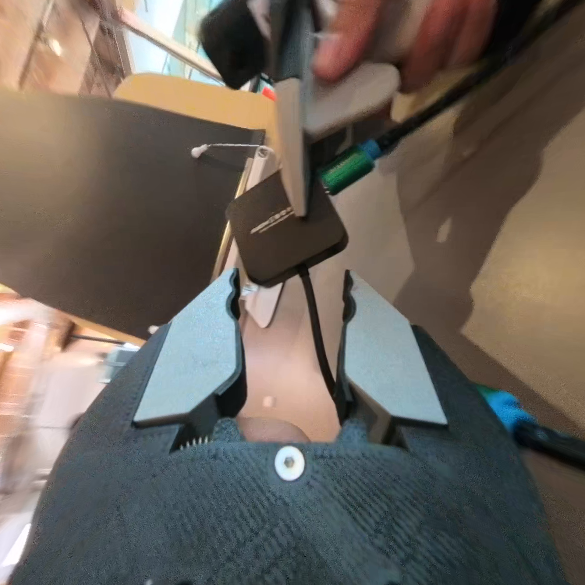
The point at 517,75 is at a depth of 13.6cm.
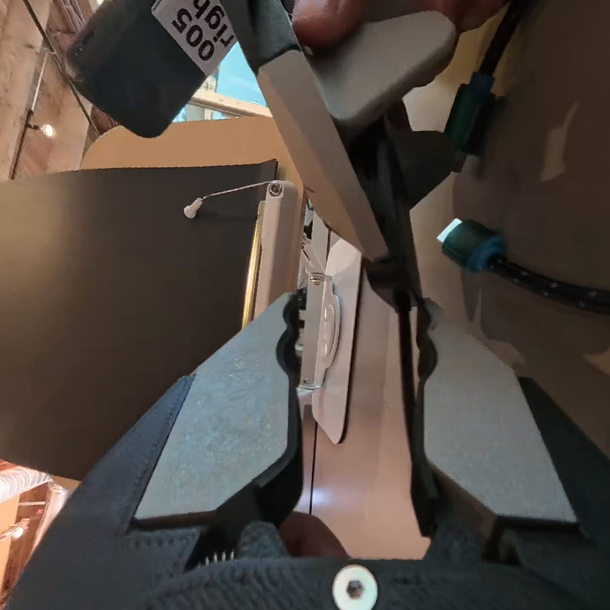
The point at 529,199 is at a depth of 13.8cm.
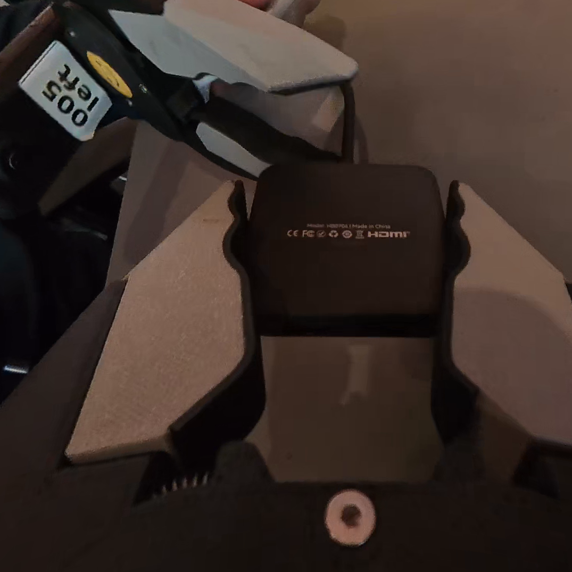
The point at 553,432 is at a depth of 6.2cm.
